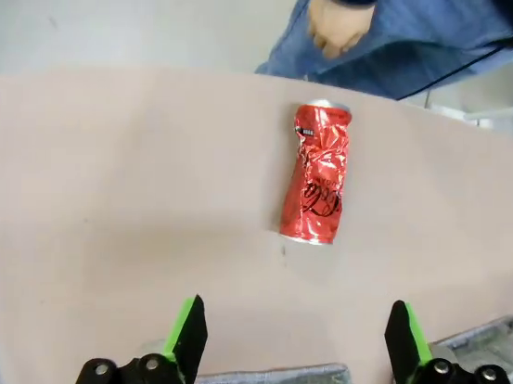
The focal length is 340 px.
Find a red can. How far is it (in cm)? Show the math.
Pixel: (312, 212)
Opposite edges: (307, 243), (327, 100)
Apparent size = sqrt((327 - 307)^2 + (243 - 100)^2) = 144 px
Actual size ≈ 12.6 cm
Depth = focal length * actual size / apparent size = 340 * 12.6 / 144 = 29.8 cm
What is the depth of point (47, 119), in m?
0.256
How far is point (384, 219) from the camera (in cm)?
36.1
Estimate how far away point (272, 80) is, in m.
0.309
